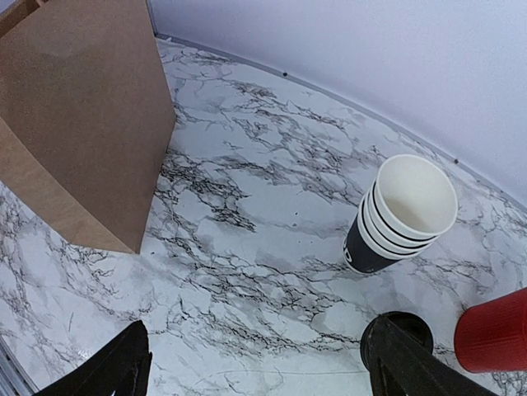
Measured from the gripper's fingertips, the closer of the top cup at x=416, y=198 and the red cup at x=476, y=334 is the top cup.
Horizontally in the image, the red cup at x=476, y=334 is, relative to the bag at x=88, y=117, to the right.
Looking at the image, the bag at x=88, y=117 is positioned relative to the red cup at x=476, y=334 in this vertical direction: up.
